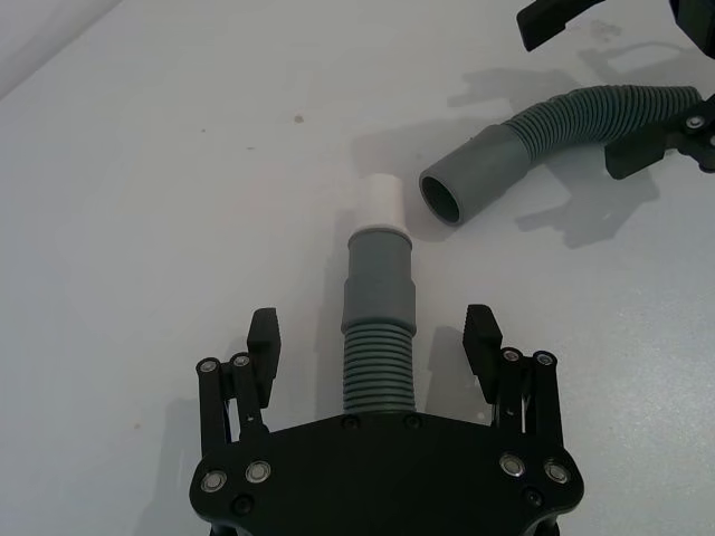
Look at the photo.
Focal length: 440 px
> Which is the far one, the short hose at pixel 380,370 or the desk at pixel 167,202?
The desk is farther.
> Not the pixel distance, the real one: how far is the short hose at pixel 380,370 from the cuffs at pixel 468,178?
I get 7.3 centimetres.
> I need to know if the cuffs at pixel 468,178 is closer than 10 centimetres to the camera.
No
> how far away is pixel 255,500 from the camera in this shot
About 7.5 centimetres from the camera.
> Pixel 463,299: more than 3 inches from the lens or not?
Yes
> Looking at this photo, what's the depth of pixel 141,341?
Looks like 13.0 centimetres.
